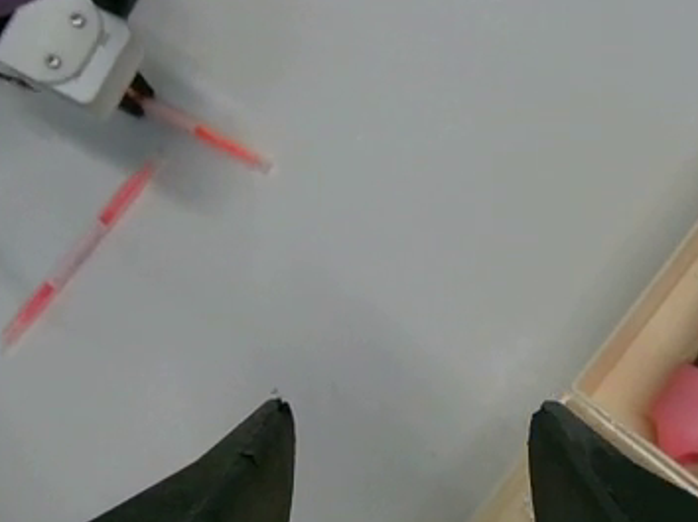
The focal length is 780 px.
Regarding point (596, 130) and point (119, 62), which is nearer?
point (119, 62)

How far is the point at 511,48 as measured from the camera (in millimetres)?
440

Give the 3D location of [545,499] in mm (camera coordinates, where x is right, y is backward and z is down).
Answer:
(33, -126, 40)

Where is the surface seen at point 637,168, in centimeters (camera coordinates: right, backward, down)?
(15.1, -39.6, -4.9)

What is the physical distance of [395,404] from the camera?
399 mm

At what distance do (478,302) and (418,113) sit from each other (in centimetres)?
11.8

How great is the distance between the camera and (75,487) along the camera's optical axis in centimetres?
44.1

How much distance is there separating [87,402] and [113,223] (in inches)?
4.29

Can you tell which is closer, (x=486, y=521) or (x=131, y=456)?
(x=486, y=521)

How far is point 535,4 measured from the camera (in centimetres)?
44.4

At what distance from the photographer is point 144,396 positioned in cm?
44.6

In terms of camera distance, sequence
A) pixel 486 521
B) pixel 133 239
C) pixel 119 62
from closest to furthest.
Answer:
pixel 119 62, pixel 486 521, pixel 133 239

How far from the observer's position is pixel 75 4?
0.33 metres

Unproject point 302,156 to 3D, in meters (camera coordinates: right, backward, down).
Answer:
(-0.026, -0.461, -0.060)

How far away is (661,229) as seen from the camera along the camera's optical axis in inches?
15.08

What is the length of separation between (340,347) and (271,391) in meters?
0.04

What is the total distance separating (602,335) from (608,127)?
0.11 metres

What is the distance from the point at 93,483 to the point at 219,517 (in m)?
0.38

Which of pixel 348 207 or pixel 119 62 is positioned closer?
pixel 119 62

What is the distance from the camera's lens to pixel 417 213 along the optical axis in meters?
0.43

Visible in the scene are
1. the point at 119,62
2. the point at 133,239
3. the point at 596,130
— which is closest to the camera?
the point at 119,62

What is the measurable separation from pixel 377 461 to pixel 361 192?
150 mm

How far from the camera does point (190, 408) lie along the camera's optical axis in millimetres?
435
